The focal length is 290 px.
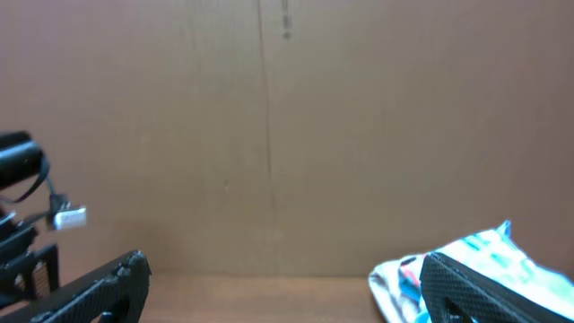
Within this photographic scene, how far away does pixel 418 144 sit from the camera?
21.87 inches

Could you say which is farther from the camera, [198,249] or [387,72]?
[198,249]

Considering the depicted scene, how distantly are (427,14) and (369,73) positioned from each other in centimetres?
13.1

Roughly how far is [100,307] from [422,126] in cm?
57.3

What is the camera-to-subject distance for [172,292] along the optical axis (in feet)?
2.108

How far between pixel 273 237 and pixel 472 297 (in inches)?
23.61

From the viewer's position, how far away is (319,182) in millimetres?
602

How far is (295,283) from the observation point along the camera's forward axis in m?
0.643

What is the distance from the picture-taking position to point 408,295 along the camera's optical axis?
443 mm

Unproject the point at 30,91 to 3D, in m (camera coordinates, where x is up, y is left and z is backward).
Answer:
(0.151, 0.556, -0.630)

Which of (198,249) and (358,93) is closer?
(358,93)

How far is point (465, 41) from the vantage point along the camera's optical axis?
49.4cm

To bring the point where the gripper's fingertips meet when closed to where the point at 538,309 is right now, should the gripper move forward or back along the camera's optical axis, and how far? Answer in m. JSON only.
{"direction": "back", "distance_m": 0.036}

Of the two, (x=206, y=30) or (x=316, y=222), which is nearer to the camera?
(x=206, y=30)

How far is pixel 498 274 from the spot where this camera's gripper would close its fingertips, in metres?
0.397

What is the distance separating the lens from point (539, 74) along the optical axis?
0.496 m

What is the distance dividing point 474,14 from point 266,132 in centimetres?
41.3

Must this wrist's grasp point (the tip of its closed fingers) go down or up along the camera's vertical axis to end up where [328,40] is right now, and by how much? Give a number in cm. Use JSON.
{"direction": "up", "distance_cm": 25.0}

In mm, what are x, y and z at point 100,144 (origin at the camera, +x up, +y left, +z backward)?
(36, 411, -643)

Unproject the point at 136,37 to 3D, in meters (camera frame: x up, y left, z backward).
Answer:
(0.241, 0.289, -0.566)

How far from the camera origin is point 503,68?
19.67 inches

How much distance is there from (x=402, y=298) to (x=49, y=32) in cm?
82.7

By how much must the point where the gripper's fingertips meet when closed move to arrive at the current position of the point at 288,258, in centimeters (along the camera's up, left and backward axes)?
(-18.9, -0.9, -56.5)

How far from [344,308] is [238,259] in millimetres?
261

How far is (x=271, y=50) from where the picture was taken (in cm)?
54.0

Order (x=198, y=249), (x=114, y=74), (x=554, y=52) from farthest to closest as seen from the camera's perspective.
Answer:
(x=198, y=249)
(x=114, y=74)
(x=554, y=52)

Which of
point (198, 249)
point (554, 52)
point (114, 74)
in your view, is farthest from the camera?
point (198, 249)
